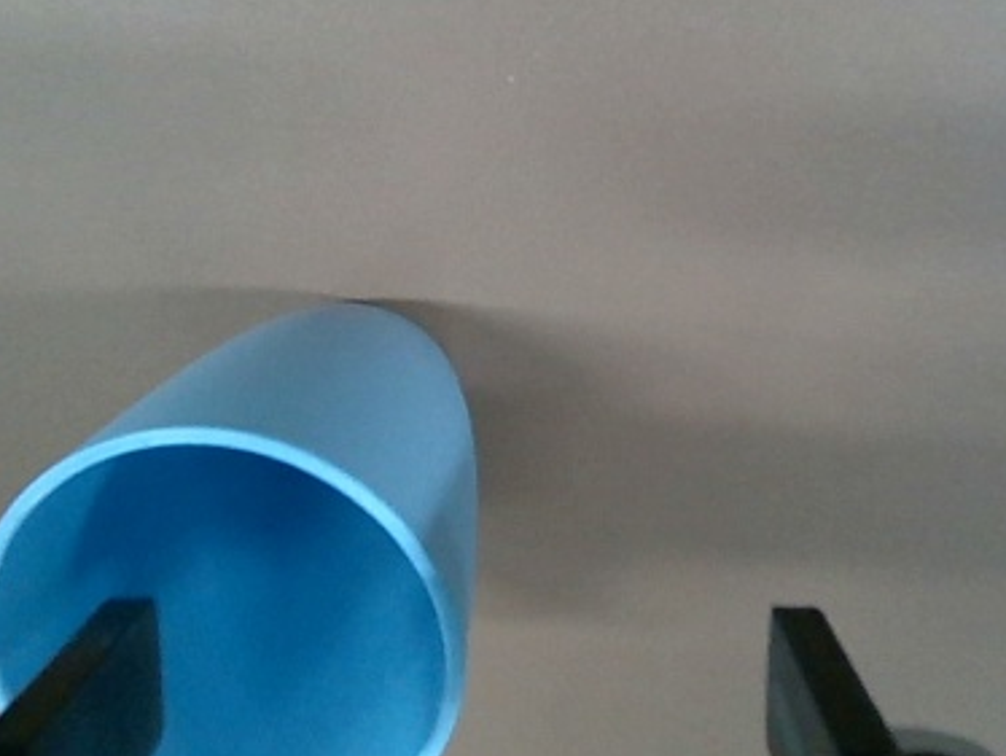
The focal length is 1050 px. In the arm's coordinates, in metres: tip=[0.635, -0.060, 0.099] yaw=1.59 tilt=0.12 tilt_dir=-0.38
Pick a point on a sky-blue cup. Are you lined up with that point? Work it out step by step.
Sky-blue cup: at (281, 496)
Spot straight below the gripper: (475, 619)
Offset right in the picture: about -0.057 m
Offset up in the picture: about -0.022 m (as if seen from straight overhead; perspective puts the point's pixel above the landing spot)
Picture right, in the arm's axes = (cos(yaw), sin(yaw)) = (cos(1.59), sin(1.59)) = (-0.019, 1.000)
Picture up, in the arm's axes = (-sin(yaw), cos(yaw)) = (-1.000, -0.019)
Move = offset right * picture right + offset up * picture up = -0.057 * (-0.019, 1.000) + (-0.022) * (-1.000, -0.019) = (0.023, -0.057) m
Goal = tip + move = (0.635, -0.060) + (0.023, -0.057) = (0.658, -0.117) m
Length of the move = sqrt(0.023^2 + (-0.057)^2) = 0.061 m
Lined up (within 0.02 m)? 0.061 >= 0.02, so no
